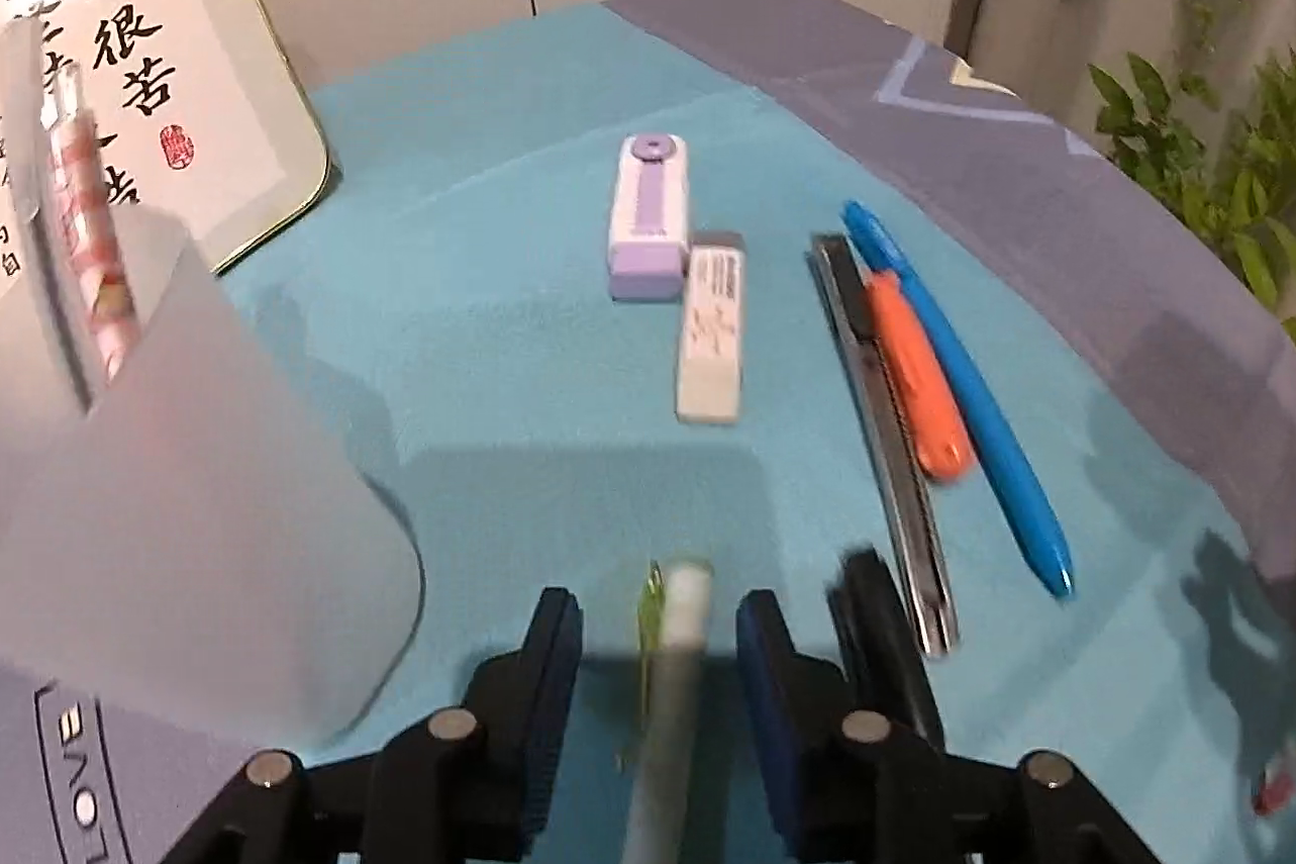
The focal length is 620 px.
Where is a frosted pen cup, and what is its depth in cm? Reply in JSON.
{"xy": [144, 489], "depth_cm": 5.3}
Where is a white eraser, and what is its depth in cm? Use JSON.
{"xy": [710, 339], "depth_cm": 15.6}
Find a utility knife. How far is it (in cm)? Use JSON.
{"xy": [882, 420], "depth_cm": 14.7}
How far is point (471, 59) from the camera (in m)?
0.289
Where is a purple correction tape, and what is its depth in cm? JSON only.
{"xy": [651, 226], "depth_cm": 17.4}
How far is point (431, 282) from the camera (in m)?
0.185
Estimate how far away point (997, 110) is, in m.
0.250
